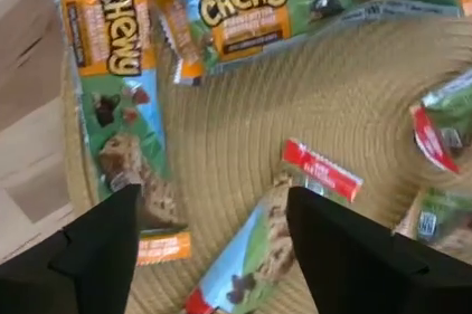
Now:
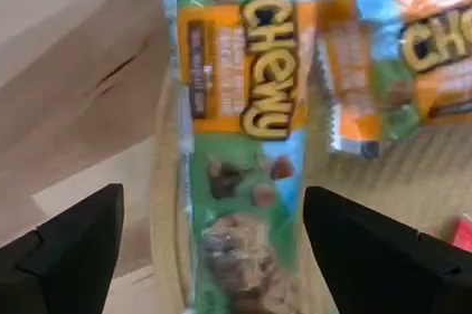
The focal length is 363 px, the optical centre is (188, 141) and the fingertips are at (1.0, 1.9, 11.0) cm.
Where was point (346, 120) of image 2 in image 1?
[185, 66]
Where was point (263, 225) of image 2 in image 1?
[135, 140]
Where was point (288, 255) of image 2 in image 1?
[159, 165]
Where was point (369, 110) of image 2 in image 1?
[196, 57]
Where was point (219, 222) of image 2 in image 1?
[107, 144]
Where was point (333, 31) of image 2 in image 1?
[169, 11]
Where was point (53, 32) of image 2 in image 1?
out of view
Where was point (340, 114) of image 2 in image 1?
[182, 64]
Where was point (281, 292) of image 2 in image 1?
[160, 197]
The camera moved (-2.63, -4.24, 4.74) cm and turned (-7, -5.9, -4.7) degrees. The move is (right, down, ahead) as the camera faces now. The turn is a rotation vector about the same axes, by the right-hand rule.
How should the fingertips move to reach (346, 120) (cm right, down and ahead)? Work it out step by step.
In image 1: (185, 66)
Lens distortion: small
Corrected for the turn = (185, 66) rotated by (7, 5.9, 4.7) degrees = (231, 19)
Shift in x = 231 - 346 = -115 px
Pixels from centre = 231 - 188 = 43 px
Depth = (focal length · move right - pixels from centre · move ahead) / shift = (363 · (-2.63) - 43 · 4.74) / (-115) = (-954.69 - 203.82) / (-115) = -1158.51 / (-115) = 10.1 cm
Right of the camera = (x - centre x) · depth / focal length = (346 - 188) · 10.1 / 363 = 4.4 cm
Down from the camera = (y - centre y) · depth / focal length = (120 - 141) · 10.1 / 363 = -0.6 cm
From the fingertips = (right, down, depth) - fingertips = (4.4, -0.6, 10.1) - (1.0, 1.9, 11.0) = (3.4, -2.5, -0.9) cm
Between the fingers? no
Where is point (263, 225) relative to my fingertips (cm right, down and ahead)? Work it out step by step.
In image 1: (135, 140)
Lens distortion: small
Corrected for the turn = (135, 140) rotated by (7, 5.9, 4.7) degrees = (175, 93)
Shift in y = 93 - 225 = -132 px
Pixels from centre = 93 - 141 = -48 px
Depth = (focal length · move down - pixels from centre · move ahead) / shift = (363 · (-4.24) - (-48) · 4.74) / (-132) = (-1539.12 - (-227.52)) / (-132) = -1311.6 / (-132) = 9.9 cm
Right of the camera = (x - centre x) · depth / focal length = (263 - 188) · 9.9 / 363 = 2.0 cm
Down from the camera = (y - centre y) · depth / focal length = (225 - 141) · 9.9 / 363 = 2.3 cm
From the fingertips = (right, down, depth) - fingertips = (2.0, 2.3, 9.9) - (1.0, 1.9, 11.0) = (1.0, 0.4, -1.1) cm
Between the fingers? yes
